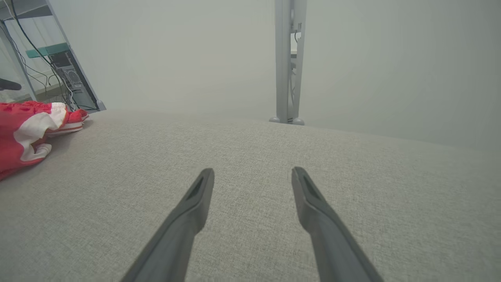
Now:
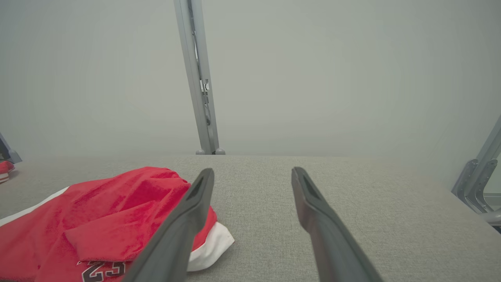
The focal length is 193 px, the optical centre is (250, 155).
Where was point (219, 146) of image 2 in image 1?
[299, 115]
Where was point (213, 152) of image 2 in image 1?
[290, 121]
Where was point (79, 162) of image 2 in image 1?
[150, 117]
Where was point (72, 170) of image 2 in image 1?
[143, 125]
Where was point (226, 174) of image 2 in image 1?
[334, 157]
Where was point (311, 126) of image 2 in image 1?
[444, 99]
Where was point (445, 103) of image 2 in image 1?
out of view
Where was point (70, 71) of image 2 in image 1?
[148, 18]
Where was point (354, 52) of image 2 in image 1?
out of view
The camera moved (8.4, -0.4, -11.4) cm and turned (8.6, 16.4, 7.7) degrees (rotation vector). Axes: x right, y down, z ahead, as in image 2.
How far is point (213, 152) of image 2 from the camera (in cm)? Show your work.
Same point in image 1: (290, 121)
Lens distortion: small
Without the rotation = (290, 121) rotated by (-8.6, -16.4, -7.7) degrees = (231, 149)
Disparity in x = 231 - 213 = 18 px
Pixels from centre = 231 - 250 = -19 px
Depth = (focal length · move right - pixels from centre · move ahead) / disparity = (193 · 8.4 - (-19) · (-11.4)) / 18 = (1621.2 - 216.6) / 18 = 1404.6 / 18 = 78.0 cm
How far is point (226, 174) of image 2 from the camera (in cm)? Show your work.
Same point in image 1: (334, 157)
Lens distortion: small
Without the rotation = (334, 157) rotated by (-8.6, -16.4, -7.7) degrees = (276, 178)
Disparity in x = 276 - 226 = 50 px
Pixels from centre = 276 - 250 = 26 px
Depth = (focal length · move right - pixels from centre · move ahead) / disparity = (193 · 8.4 - 26 · (-11.4)) / 50 = (1621.2 - (-296.4)) / 50 = 1917.6 / 50 = 38.4 cm
